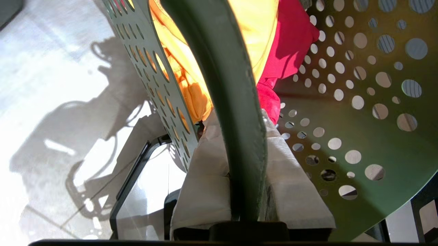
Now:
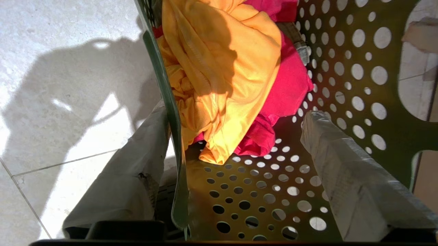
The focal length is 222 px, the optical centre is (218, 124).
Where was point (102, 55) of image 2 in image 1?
[123, 78]
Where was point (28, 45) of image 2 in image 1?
[74, 81]
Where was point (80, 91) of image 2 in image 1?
[112, 107]
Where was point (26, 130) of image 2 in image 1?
[80, 142]
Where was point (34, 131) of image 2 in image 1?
[85, 142]
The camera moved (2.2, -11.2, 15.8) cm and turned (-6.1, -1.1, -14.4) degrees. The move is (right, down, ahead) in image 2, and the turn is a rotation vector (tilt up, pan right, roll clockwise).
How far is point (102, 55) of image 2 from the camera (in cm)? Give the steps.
In image 1: (123, 78)
Lens distortion: small
Without the rotation = (123, 78) rotated by (6.1, 1.1, 14.4) degrees = (143, 31)
Disparity in x = 143 − 102 = 41 px
Pixels from centre = 143 − 218 = -75 px
Depth = (focal length × move right − pixels from centre × move ahead) ÷ disparity = (222 × 2.2 − (-75) × 15.8) ÷ 41 = (488.4 − (-1185)) ÷ 41 = 1673.4 ÷ 41 = 40.8 cm
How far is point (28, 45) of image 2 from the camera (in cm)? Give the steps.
In image 1: (74, 81)
Lens distortion: small
Without the rotation = (74, 81) rotated by (6.1, 1.1, 14.4) degrees = (93, 22)
Disparity in x = 93 − 28 = 65 px
Pixels from centre = 93 − 218 = -125 px
Depth = (focal length × move right − pixels from centre × move ahead) ÷ disparity = (222 × 2.2 − (-125) × 15.8) ÷ 65 = (488.4 − (-1975)) ÷ 65 = 2463.4 ÷ 65 = 37.9 cm
